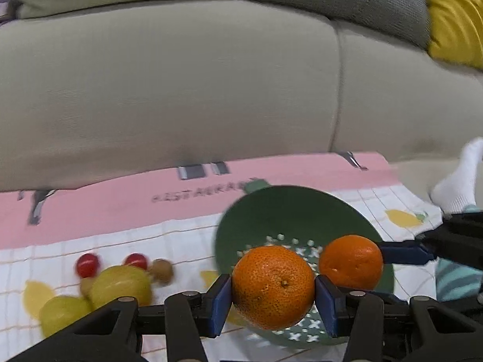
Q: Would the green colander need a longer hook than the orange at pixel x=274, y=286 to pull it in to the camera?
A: yes
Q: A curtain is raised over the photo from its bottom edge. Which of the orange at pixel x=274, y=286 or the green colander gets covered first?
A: the orange
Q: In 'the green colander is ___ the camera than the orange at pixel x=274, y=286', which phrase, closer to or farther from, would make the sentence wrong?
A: closer to
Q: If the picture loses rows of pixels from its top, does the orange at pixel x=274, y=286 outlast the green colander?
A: yes
